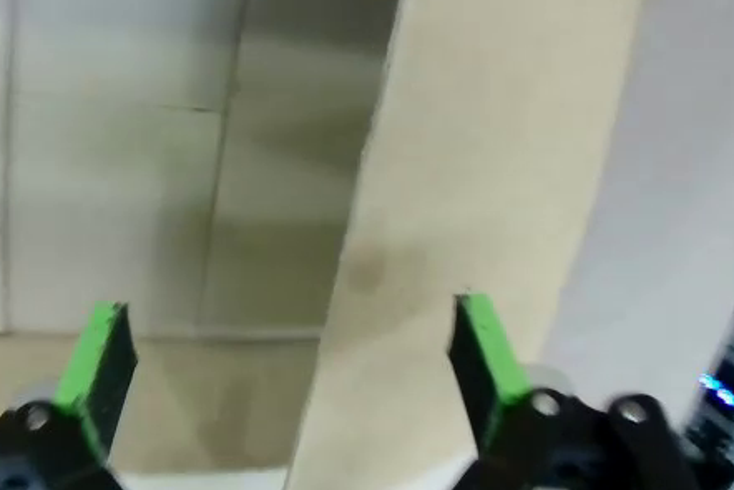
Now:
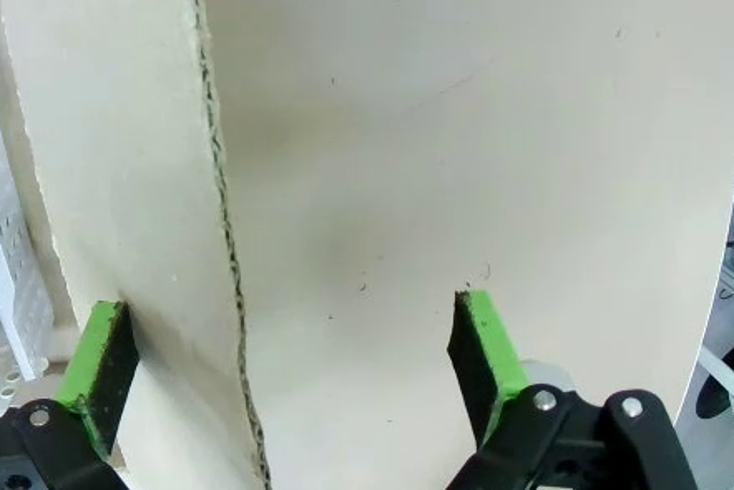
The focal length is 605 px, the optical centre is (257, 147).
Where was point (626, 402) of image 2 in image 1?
on the gripper
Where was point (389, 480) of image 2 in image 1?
hidden
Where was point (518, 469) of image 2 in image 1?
on the gripper
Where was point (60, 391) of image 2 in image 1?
on the gripper
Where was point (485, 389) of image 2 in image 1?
on the gripper
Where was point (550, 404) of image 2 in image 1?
on the gripper
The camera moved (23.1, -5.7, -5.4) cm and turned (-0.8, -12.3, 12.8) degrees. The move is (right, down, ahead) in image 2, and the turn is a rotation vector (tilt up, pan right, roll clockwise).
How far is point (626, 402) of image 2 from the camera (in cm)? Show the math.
Match in image 1: it moves with the camera, so can't triangulate
Depth by eye ~ 8.4 cm
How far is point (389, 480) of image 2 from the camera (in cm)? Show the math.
Match in image 1: hidden, so can't triangulate
Depth by eye ~ 35.0 cm
